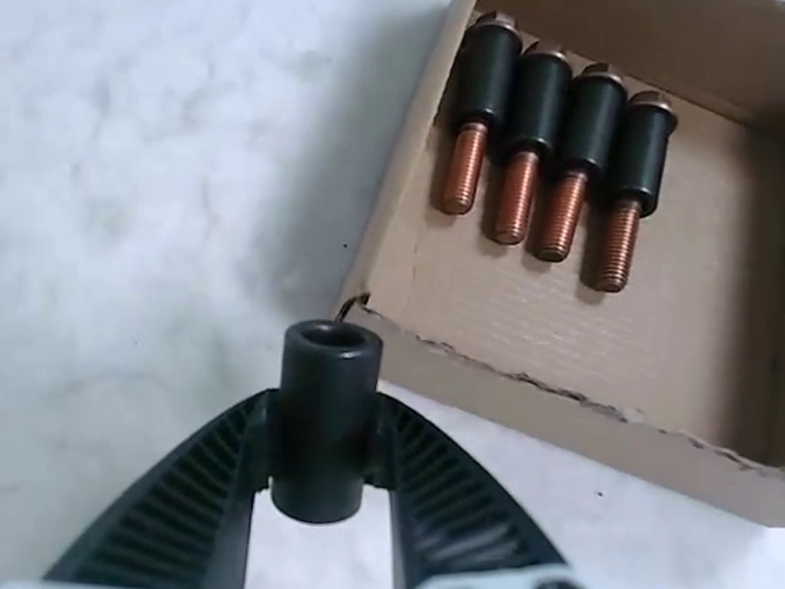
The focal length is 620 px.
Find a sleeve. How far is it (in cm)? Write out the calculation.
Location: (322, 463)
Opposite edges: (314, 523), (330, 319)
Size in pixels = √((330 − 314)² + (523 − 319)²) = 205 px
Physical size ≈ 4.2 cm
Depth = focal length × physical size ÷ size in pixels = 620 × 4.2 ÷ 205 = 12.7 cm
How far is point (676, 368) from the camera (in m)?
0.200
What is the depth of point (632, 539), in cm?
18.0
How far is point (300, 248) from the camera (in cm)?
19.2
